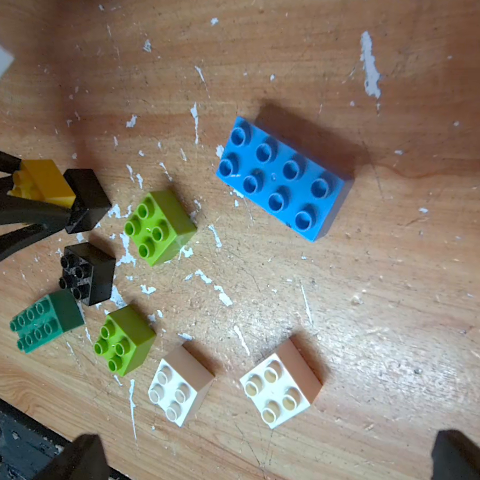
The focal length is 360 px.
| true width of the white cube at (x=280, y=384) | 3.6cm |
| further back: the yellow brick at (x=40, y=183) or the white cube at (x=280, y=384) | the yellow brick |
